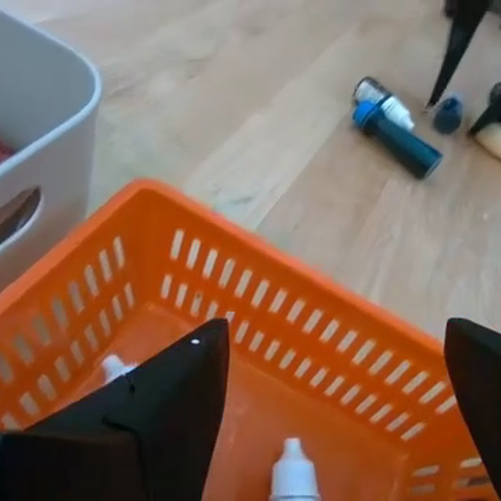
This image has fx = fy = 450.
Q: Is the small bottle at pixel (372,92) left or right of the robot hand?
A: right
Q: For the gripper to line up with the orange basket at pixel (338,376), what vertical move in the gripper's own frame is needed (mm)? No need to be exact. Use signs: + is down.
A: 48
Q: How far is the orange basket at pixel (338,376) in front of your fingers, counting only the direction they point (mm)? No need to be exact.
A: 52
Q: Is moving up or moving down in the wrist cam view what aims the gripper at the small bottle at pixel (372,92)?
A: up
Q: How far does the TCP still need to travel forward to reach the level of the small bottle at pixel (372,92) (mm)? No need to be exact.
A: 235
